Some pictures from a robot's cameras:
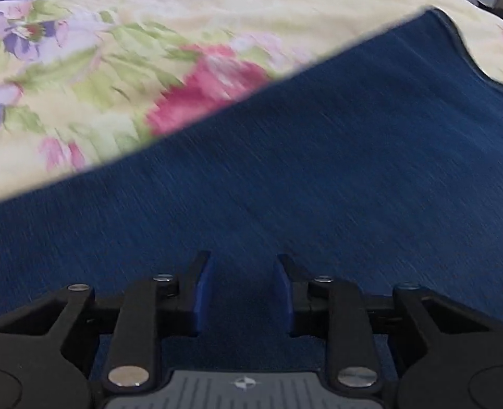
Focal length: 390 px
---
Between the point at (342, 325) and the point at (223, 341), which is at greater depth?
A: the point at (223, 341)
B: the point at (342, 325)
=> A
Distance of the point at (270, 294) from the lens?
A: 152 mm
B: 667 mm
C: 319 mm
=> A
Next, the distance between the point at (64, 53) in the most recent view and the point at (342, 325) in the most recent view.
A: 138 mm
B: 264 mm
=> B
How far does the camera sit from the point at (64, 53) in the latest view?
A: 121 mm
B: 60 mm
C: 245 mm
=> C
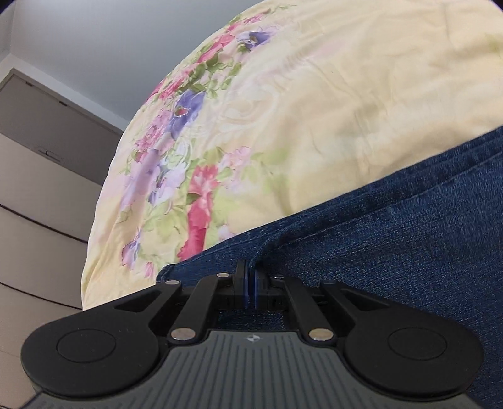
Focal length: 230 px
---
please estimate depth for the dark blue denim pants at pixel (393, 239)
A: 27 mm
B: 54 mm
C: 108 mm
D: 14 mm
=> C
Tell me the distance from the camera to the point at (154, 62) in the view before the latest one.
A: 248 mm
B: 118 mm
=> A
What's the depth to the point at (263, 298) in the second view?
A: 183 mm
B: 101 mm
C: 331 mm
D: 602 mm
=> B
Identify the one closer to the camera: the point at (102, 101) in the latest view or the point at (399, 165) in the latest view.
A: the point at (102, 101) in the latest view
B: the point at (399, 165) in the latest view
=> B
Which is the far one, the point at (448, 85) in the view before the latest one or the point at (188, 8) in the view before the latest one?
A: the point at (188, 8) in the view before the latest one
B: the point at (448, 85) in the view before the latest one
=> A
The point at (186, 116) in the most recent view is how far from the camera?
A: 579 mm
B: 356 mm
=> B
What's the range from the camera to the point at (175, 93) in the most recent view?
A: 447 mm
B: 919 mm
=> A
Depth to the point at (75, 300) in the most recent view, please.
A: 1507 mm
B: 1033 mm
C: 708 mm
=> B
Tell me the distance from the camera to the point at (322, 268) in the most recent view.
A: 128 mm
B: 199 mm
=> A
